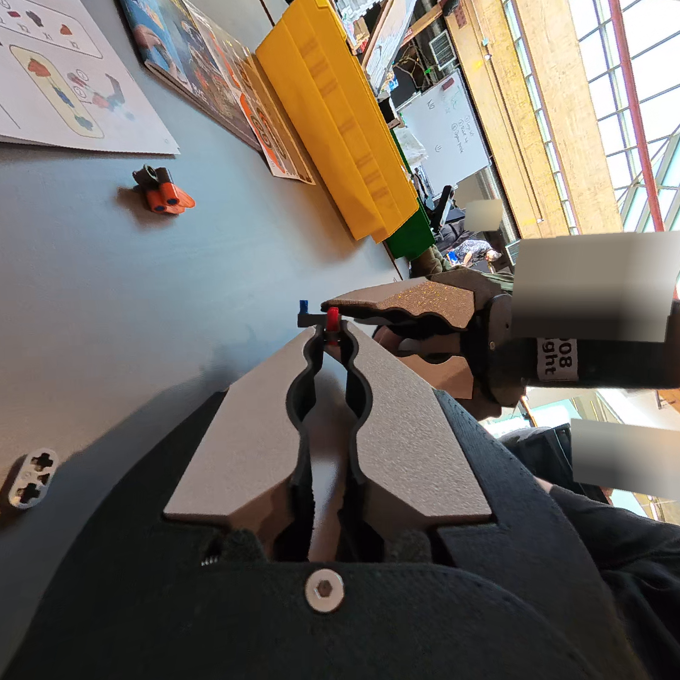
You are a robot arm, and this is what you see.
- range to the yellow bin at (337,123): 45 centimetres
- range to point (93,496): 10 centimetres
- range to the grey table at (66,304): 11 centimetres
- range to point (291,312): 25 centimetres
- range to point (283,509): 7 centimetres
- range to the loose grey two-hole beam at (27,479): 8 centimetres
